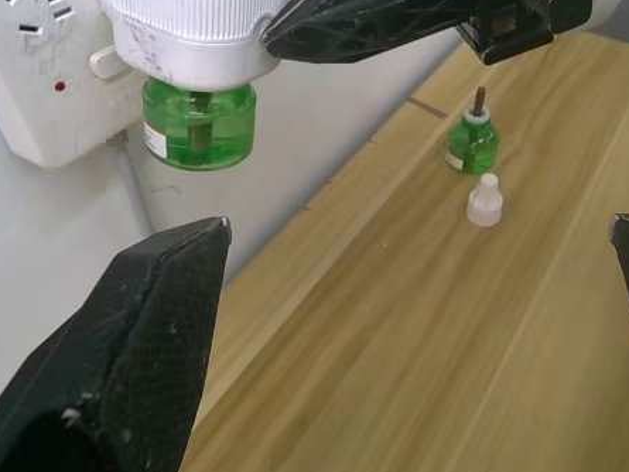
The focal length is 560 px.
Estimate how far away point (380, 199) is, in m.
0.482
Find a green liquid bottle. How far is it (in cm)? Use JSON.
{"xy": [197, 130], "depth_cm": 19.5}
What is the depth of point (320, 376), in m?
0.371
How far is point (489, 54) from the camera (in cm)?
19.9
